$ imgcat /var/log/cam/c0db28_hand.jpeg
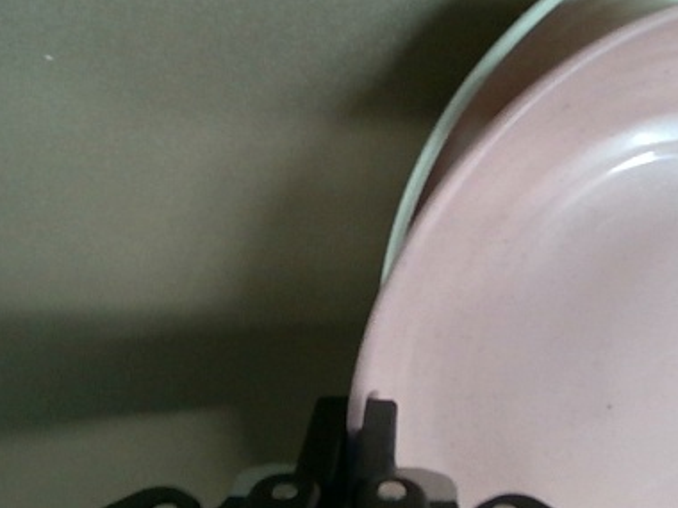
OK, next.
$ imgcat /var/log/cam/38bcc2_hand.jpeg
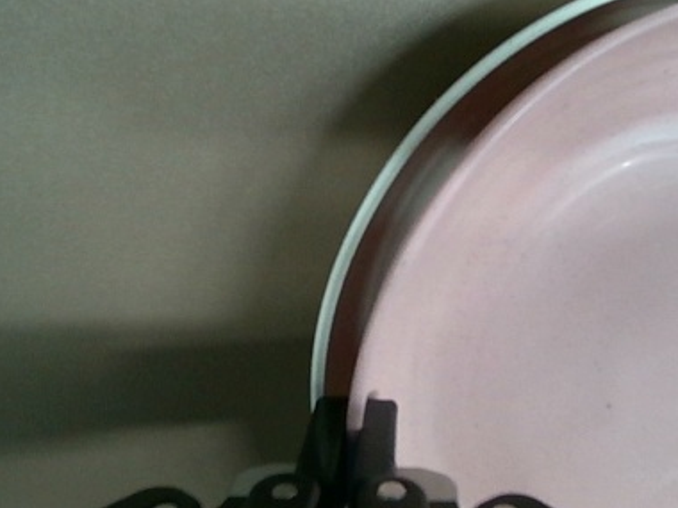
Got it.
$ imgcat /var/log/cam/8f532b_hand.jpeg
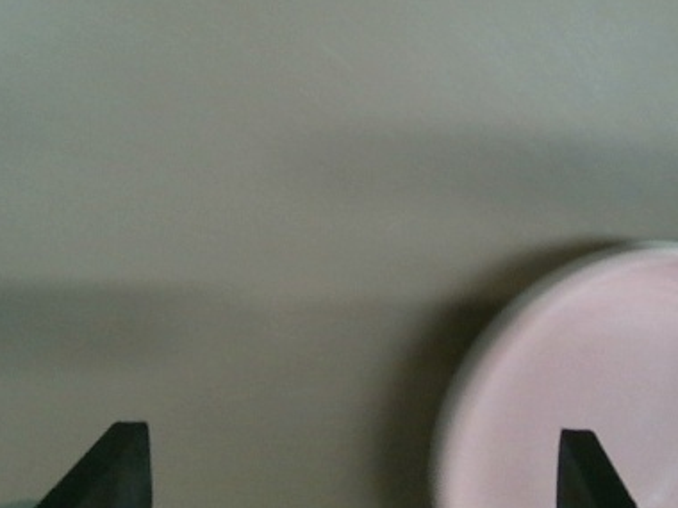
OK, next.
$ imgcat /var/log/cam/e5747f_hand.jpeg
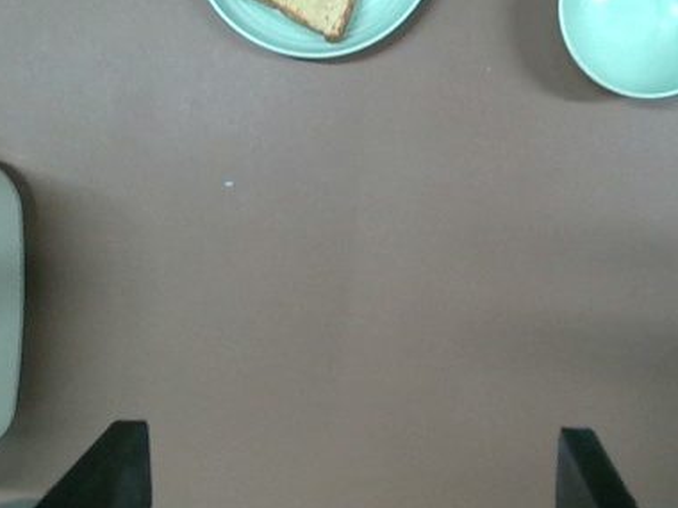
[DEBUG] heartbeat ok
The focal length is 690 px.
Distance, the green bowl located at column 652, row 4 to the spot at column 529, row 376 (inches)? 12.6 inches
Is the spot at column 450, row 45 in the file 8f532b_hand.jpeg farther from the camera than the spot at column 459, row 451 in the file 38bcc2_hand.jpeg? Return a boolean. True
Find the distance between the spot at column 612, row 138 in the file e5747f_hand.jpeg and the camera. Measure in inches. 21.4 inches
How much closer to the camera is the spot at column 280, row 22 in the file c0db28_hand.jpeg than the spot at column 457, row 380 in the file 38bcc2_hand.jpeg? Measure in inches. 0.9 inches
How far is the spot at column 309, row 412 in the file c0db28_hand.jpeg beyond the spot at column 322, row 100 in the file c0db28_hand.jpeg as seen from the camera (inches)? 1.3 inches
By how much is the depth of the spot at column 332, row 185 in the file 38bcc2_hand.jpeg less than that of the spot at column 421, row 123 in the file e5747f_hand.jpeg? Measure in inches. 15.3 inches
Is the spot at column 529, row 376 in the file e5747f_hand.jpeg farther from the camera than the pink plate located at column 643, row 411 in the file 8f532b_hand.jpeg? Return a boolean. True
